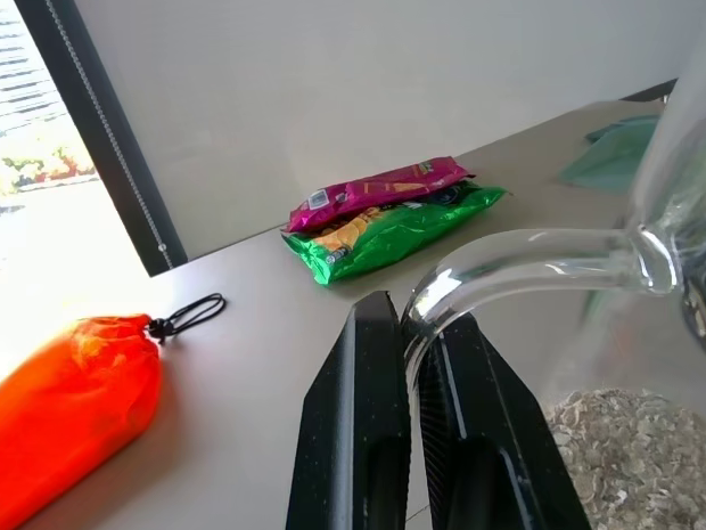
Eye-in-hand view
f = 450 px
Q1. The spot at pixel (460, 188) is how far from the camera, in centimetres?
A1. 47.5 centimetres

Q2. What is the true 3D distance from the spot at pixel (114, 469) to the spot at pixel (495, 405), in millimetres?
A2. 265 millimetres

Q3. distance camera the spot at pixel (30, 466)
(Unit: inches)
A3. 9.0 inches

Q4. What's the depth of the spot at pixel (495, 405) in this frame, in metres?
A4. 0.063 metres

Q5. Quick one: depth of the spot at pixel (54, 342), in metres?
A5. 0.273 metres

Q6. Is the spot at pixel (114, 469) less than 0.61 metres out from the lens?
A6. yes

